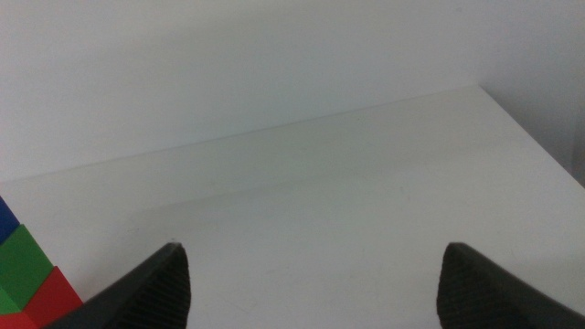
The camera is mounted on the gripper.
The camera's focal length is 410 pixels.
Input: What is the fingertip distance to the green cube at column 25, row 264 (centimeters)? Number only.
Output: 31.1
